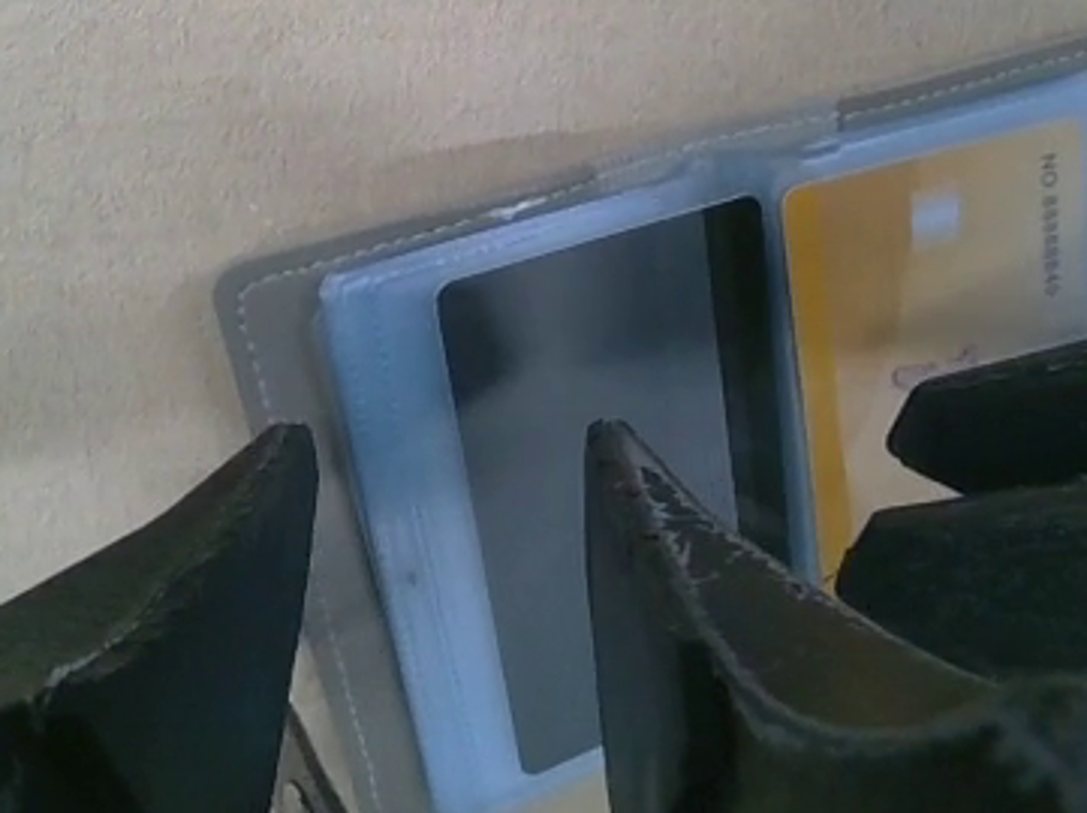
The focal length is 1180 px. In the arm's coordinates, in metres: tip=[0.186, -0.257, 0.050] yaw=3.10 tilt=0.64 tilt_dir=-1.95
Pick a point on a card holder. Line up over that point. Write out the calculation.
Card holder: at (742, 287)
Spot straight below the gripper: (414, 386)
Error right in the picture ≈ 0.052 m
Error up in the picture ≈ 0.011 m
Picture right, in the arm's axes = (cos(yaw), sin(yaw)) = (cos(3.10), sin(3.10)) = (-0.999, 0.042)
Picture up, in the arm's axes = (-sin(yaw), cos(yaw)) = (-0.042, -0.999)
Move = error right · picture right + error up · picture up = 0.052 · (-0.999, 0.042) + 0.011 · (-0.042, -0.999) = (-0.052, -0.009) m
Target = tip + move = (0.186, -0.257) + (-0.052, -0.009) = (0.134, -0.266) m
Distance to move = √((-0.052)² + (-0.009)²) = 0.053 m
Already lined up (within 0.02 m)? 0.053 ≥ 0.02, so no
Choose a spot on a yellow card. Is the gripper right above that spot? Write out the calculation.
Yellow card: at (934, 263)
Spot straight below the gripper: (414, 386)
Error right in the picture ≈ 0.086 m
Error up in the picture ≈ 0.013 m
Picture right, in the arm's axes = (cos(yaw), sin(yaw)) = (cos(3.10), sin(3.10)) = (-0.999, 0.042)
Picture up, in the arm's axes = (-sin(yaw), cos(yaw)) = (-0.042, -0.999)
Move = error right · picture right + error up · picture up = 0.086 · (-0.999, 0.042) + 0.013 · (-0.042, -0.999) = (-0.086, -0.009) m
Target = tip + move = (0.186, -0.257) + (-0.086, -0.009) = (0.100, -0.266) m
Distance to move = √((-0.086)² + (-0.009)²) = 0.086 m
Lined up (within 0.02 m)? 0.086 ≥ 0.02, so no
